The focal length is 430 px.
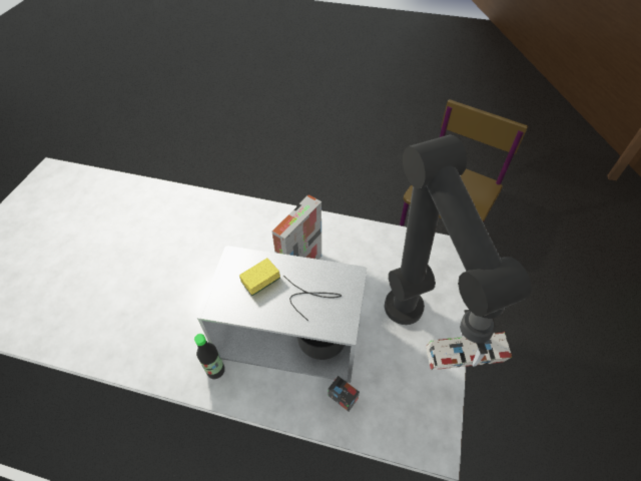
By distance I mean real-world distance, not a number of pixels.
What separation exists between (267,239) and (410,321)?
0.634 m

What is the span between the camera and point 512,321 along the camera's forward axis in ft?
7.976

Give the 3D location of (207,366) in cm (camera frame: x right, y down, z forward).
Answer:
(-33.6, 37.4, 129.3)

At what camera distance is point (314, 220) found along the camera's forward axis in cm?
146.0

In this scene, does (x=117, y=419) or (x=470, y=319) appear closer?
(x=470, y=319)

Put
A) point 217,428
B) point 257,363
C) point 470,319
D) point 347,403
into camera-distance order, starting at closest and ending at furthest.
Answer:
1. point 470,319
2. point 347,403
3. point 257,363
4. point 217,428

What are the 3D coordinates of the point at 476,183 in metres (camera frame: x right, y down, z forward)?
(0.881, -0.320, 2.455)

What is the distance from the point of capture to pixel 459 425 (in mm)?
1284

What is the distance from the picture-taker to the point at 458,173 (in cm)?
100.8

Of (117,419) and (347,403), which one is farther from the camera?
(117,419)

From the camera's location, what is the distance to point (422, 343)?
1.446 m

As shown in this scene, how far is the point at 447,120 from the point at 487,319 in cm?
160.7

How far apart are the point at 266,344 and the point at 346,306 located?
365 millimetres

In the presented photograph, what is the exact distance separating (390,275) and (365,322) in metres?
0.210

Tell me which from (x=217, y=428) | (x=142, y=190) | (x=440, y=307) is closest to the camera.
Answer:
(x=440, y=307)

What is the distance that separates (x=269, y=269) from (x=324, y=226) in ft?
1.797

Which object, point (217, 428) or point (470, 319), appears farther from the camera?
point (217, 428)

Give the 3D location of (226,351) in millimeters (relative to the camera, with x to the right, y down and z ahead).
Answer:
(-306, 362, 1421)

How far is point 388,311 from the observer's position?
4.876ft

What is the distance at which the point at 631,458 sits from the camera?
6.545ft

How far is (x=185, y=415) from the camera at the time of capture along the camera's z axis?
2.126 meters

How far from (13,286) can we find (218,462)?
45.29 inches

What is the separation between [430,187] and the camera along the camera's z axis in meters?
1.020
